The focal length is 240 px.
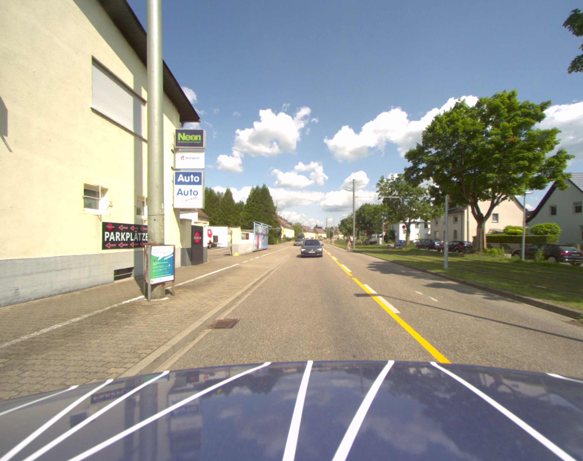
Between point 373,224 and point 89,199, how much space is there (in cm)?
5851

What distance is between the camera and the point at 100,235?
736 centimetres

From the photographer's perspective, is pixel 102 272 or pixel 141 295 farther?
pixel 102 272

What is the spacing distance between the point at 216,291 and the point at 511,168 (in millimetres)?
21291

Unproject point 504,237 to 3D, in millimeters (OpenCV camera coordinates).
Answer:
(25695, 840, 26657)

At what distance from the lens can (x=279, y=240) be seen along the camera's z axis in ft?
197

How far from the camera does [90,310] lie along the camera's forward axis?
17.6 feet

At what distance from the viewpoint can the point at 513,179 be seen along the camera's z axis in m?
17.6

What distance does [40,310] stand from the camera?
5.46 metres

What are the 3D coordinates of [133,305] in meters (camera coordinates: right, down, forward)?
(-3.64, 1.75, 5.84)

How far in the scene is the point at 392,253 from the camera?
24322mm

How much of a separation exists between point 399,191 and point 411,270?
25182 millimetres

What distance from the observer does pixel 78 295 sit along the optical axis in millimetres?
6581

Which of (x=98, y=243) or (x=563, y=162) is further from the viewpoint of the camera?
(x=563, y=162)

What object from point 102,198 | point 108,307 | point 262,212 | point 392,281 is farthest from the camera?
point 262,212

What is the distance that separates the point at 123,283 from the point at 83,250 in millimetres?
1778

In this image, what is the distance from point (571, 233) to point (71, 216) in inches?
1605

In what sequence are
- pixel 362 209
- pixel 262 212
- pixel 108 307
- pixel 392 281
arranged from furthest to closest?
pixel 362 209 → pixel 262 212 → pixel 392 281 → pixel 108 307

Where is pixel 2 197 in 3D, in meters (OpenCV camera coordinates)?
(-5.60, -0.62, 5.22)

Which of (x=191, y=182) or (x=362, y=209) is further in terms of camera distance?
(x=362, y=209)

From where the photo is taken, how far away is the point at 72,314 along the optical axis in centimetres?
517

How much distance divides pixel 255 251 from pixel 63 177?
1925cm

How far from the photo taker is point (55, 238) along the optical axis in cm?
617
